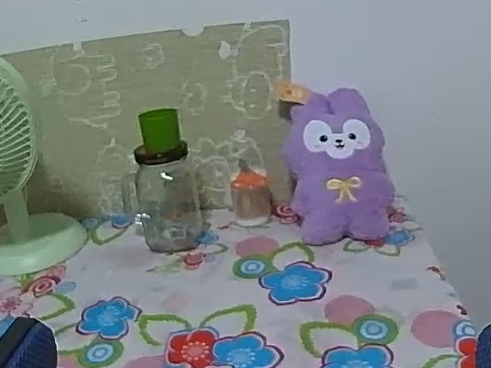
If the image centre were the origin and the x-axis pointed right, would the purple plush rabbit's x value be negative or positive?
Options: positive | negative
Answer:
positive
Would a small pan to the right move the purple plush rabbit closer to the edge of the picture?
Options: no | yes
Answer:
no
